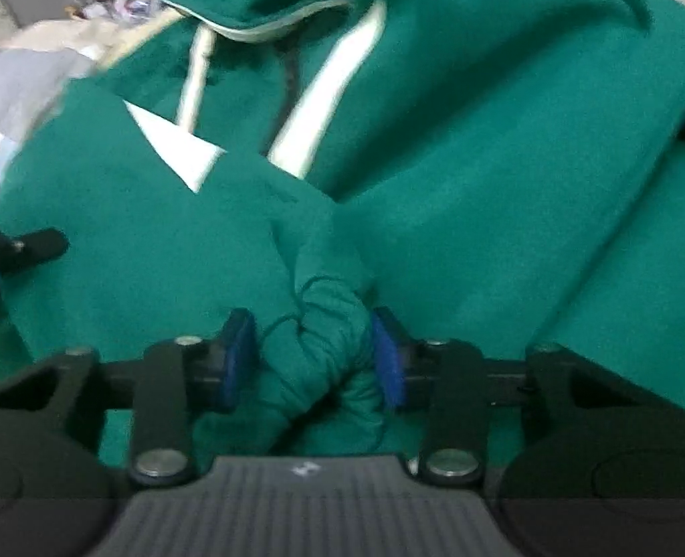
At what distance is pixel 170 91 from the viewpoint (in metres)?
0.391

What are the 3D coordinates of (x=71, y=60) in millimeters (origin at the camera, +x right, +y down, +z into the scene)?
(-349, -272, 528)

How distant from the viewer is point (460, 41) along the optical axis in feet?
0.637

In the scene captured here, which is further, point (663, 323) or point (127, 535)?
point (663, 323)

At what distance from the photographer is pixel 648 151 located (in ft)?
0.482

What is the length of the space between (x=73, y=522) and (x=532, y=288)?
13.8 centimetres

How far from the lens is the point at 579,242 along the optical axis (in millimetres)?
147

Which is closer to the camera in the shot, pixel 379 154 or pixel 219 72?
pixel 379 154

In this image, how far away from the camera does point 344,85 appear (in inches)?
8.66

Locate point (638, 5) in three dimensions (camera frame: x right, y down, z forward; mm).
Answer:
(141, -120, 176)

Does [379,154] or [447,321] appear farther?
[379,154]

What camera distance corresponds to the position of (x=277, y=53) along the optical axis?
0.374 metres

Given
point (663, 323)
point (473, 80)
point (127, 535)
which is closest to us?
point (127, 535)

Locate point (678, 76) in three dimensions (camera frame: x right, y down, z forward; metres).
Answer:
(0.133, -0.072, 0.150)

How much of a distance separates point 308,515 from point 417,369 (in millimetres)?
51

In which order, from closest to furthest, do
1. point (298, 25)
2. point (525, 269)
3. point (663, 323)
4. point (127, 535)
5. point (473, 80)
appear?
point (127, 535)
point (663, 323)
point (525, 269)
point (473, 80)
point (298, 25)

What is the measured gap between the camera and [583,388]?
0.082 meters

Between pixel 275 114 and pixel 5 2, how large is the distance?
1029 mm

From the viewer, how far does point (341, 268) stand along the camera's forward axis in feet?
0.509

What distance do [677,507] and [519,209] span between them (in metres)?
0.127

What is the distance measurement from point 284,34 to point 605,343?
0.345 m

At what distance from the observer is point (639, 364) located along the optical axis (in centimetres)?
12.5

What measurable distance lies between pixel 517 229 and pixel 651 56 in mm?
99
